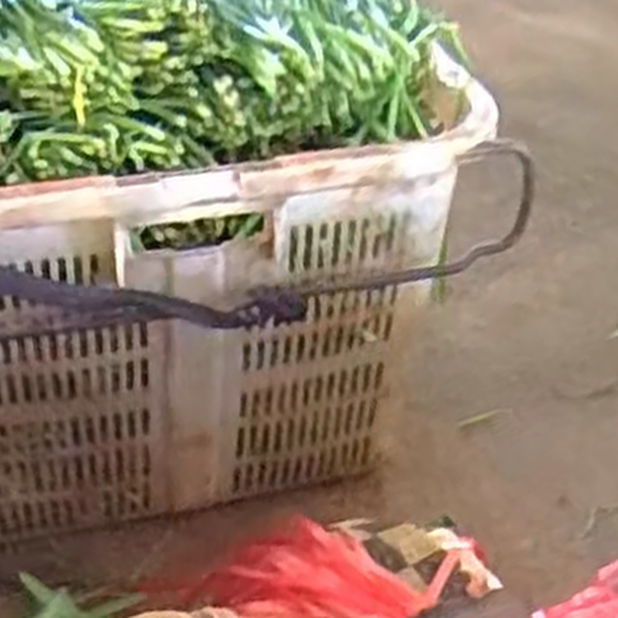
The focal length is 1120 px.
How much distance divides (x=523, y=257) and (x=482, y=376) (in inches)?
9.77

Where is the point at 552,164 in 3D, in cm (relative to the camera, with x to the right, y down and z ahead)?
(31.6, -18.6, 149.8)

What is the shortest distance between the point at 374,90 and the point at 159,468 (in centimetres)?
35.0

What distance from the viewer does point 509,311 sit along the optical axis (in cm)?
125.0

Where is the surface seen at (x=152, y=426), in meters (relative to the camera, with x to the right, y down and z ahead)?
(-0.124, 0.093, 0.877)

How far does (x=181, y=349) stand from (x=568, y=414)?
454mm

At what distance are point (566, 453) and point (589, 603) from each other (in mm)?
552

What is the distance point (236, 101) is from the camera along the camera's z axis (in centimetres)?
79.6

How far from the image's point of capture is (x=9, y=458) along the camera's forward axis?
87.0cm

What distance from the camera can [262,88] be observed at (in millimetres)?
793

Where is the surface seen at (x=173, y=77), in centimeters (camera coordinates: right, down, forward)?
(-9.4, -15.8, 77.9)

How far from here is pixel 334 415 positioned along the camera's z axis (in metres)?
0.941

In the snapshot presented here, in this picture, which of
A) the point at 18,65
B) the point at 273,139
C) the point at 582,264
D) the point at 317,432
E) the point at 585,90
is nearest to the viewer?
the point at 18,65

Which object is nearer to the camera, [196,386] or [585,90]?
[196,386]

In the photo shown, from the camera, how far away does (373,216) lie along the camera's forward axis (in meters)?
0.818

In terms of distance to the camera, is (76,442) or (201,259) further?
(76,442)

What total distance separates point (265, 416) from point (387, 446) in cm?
14.6

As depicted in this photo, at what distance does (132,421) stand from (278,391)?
0.392 ft

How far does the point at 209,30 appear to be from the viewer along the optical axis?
778mm

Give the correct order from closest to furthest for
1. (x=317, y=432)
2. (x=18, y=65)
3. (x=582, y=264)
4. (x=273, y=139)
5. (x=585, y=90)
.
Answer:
(x=18, y=65), (x=273, y=139), (x=317, y=432), (x=582, y=264), (x=585, y=90)

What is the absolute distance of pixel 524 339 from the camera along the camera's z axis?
47.32 inches

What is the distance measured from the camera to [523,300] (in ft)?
4.161

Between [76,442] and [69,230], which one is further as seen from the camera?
[76,442]
